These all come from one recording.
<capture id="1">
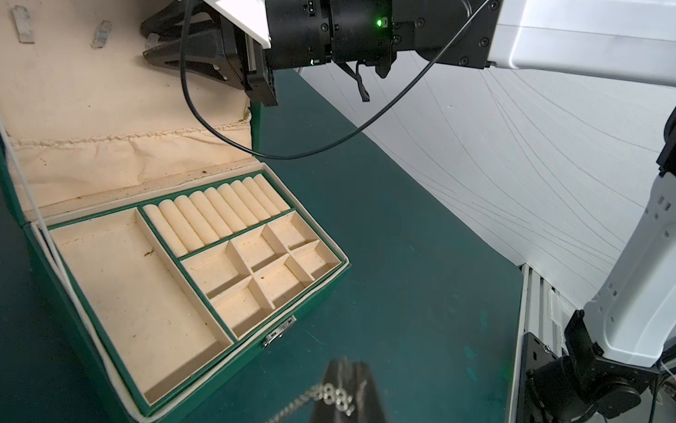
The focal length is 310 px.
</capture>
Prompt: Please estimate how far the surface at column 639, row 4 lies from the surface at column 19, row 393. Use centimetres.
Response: They're about 49.3 cm apart.

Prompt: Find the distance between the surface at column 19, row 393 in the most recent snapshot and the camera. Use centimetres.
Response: Somewhere near 22.4 cm.

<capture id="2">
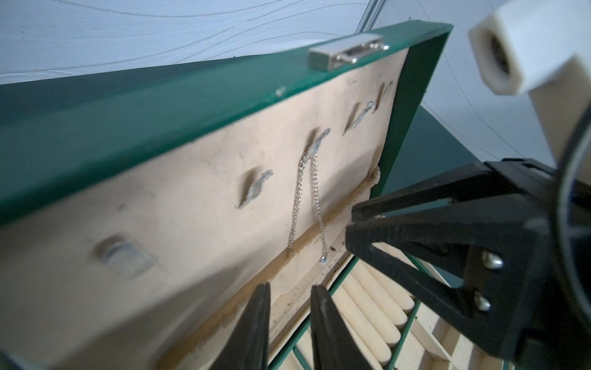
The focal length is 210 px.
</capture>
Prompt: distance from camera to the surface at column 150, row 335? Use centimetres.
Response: That's 8.4 cm.

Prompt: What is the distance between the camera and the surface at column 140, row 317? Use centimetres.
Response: I'd estimate 7.6 cm.

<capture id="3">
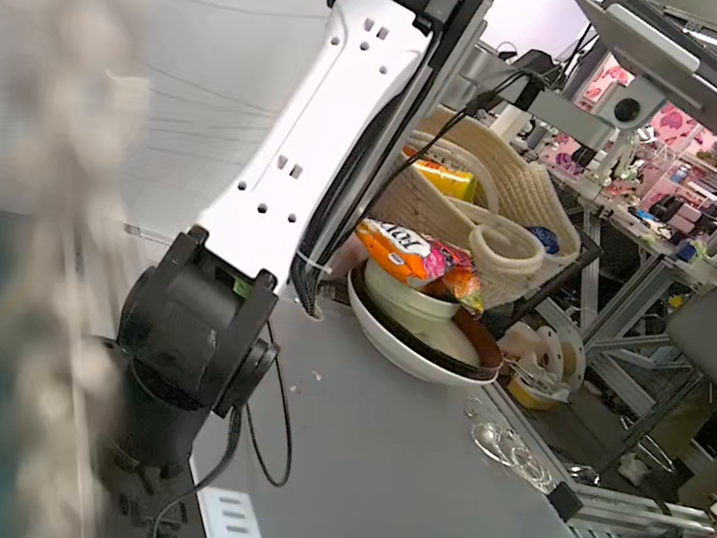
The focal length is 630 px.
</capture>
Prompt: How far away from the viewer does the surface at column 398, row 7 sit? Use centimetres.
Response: That's 41.4 cm.

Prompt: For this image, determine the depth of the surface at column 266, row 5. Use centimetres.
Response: Estimated at 60.2 cm.

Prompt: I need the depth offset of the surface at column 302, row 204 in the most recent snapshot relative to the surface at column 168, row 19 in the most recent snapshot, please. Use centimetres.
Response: About -19.3 cm.

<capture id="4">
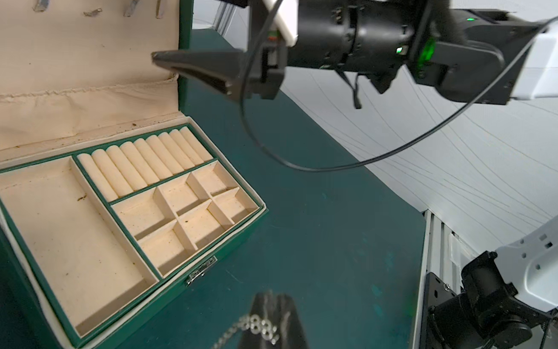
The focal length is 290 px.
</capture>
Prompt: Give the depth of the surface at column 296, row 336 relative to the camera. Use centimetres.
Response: 7.8 cm from the camera.

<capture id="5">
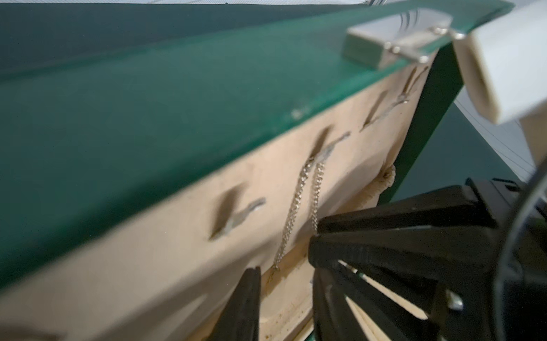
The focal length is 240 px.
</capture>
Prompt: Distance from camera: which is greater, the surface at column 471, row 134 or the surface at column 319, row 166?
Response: It's the surface at column 471, row 134.

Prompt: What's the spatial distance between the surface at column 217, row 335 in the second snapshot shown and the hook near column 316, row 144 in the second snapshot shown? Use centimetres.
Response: approx 10.6 cm

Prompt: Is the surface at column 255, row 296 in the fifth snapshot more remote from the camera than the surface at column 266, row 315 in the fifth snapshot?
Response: no

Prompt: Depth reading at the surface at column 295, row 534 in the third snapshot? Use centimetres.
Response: Looks like 43.4 cm.

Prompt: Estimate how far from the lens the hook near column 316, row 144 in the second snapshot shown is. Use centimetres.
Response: 10.6 cm, roughly.

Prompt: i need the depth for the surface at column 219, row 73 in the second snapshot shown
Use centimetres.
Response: Somewhere near 5.9 cm.

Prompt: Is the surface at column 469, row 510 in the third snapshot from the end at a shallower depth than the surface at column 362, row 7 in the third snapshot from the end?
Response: no

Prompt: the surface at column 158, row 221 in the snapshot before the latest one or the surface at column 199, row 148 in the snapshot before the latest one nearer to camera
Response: The nearer one is the surface at column 158, row 221 in the snapshot before the latest one.

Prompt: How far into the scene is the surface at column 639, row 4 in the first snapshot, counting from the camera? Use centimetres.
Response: Somewhere near 20.0 cm.

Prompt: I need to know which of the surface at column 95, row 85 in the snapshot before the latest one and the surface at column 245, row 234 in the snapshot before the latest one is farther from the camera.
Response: The surface at column 245, row 234 in the snapshot before the latest one lies farther out.

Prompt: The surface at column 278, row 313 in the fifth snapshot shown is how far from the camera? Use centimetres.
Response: Roughly 14.0 cm from the viewpoint.

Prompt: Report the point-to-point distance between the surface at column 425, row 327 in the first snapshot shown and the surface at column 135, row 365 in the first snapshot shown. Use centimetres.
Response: Straight line: 33.9 cm.

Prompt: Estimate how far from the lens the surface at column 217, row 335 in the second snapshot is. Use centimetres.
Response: Estimated at 10.8 cm.

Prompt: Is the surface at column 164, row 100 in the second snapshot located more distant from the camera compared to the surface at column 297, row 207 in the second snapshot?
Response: no

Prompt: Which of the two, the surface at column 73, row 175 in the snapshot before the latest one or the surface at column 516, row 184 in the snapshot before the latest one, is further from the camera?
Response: The surface at column 516, row 184 in the snapshot before the latest one is further away.

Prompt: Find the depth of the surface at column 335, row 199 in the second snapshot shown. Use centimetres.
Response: Somewhere near 16.4 cm.

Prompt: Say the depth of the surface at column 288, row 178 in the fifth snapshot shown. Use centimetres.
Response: Somewhere near 8.1 cm.

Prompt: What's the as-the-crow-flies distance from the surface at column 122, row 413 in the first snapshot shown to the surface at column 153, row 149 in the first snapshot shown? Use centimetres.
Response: My estimate is 19.6 cm.

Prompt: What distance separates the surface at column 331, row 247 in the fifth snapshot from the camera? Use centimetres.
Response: Estimated at 12.2 cm.

